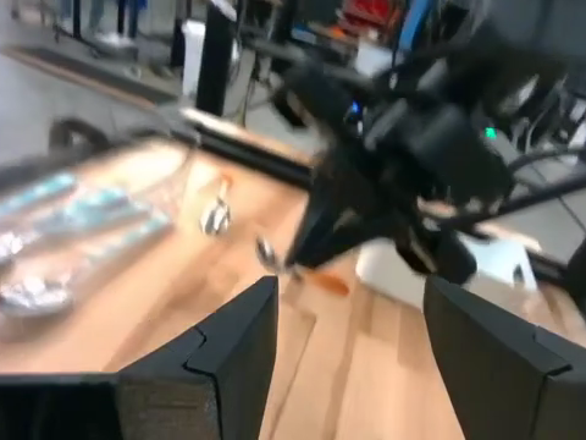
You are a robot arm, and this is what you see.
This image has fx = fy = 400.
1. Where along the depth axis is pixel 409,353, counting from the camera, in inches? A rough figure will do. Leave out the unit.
15
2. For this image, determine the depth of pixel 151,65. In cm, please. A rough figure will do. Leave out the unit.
422
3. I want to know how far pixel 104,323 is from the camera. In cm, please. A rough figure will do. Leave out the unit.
33
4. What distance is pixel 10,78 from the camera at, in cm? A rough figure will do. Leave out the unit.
304
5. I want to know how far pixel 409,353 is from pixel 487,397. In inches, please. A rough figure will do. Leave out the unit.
14
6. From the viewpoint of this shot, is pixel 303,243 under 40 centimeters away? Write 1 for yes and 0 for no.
1
